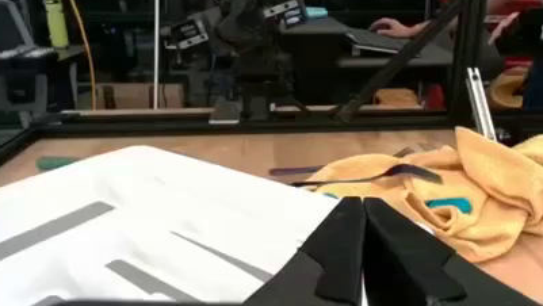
Input: Which one is closer up, pixel (387, 8) or pixel (163, 194)?
Output: pixel (163, 194)
Input: Determine whether pixel (67, 220) is located at a distance greater than 34 centimetres from the camera. (Y/N)
Output: Y
Input: Which is nearest the camera out of pixel (99, 48) and pixel (467, 182)?
Output: pixel (467, 182)
Input: I'd like the distance from the camera to pixel (81, 267). In cm, please.
Output: 38.4
Input: the camera and pixel (69, 50) more than 160 centimetres apart? (Y/N)
Output: Y
